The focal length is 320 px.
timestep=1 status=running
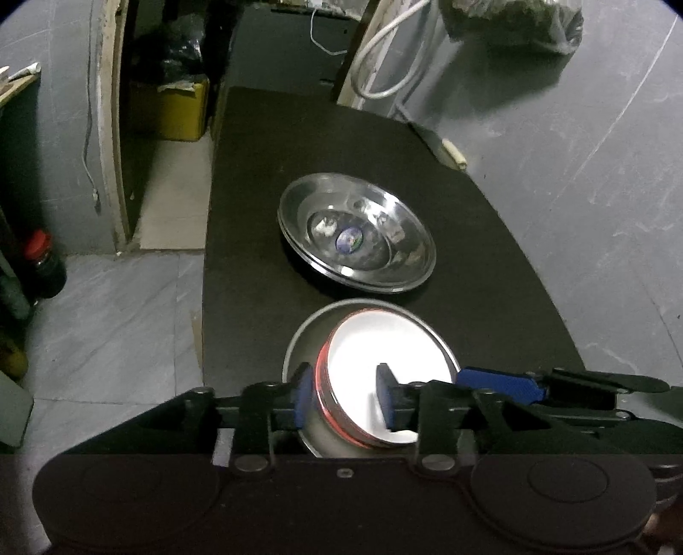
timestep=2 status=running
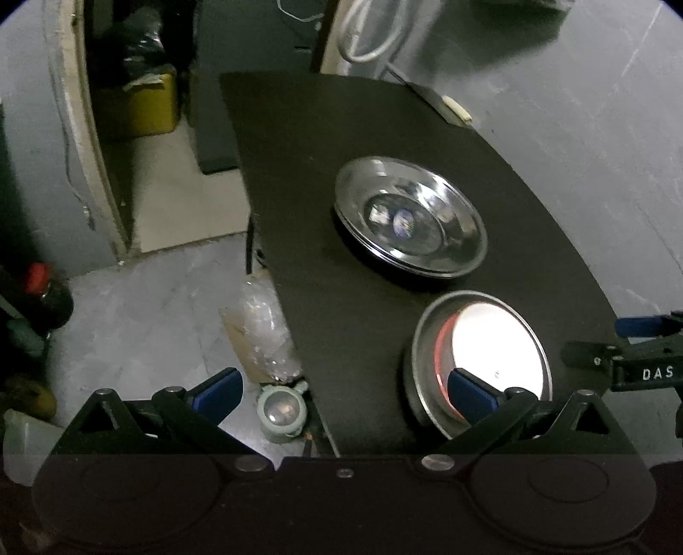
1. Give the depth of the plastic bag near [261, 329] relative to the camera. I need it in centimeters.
63.7 centimetres
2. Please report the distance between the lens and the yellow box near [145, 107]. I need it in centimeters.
119.4 centimetres
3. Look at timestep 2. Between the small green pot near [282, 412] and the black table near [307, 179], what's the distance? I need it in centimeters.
54.8 centimetres
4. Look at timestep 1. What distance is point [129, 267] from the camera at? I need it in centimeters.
100.2 centimetres
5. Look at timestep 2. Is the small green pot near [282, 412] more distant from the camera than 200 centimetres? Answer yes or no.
no
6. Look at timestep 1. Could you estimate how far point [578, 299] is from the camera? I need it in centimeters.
39.2 centimetres
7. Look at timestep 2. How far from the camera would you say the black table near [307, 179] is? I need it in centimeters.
33.1 centimetres
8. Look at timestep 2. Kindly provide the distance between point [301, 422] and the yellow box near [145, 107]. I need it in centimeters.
164.0 centimetres
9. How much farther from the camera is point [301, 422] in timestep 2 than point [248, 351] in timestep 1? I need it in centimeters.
46.3 centimetres
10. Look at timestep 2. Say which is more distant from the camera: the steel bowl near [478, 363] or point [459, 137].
point [459, 137]
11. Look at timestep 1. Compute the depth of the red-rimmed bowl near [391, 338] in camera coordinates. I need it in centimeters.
19.5 centimetres
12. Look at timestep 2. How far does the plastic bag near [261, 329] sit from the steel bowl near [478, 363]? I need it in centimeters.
52.0 centimetres
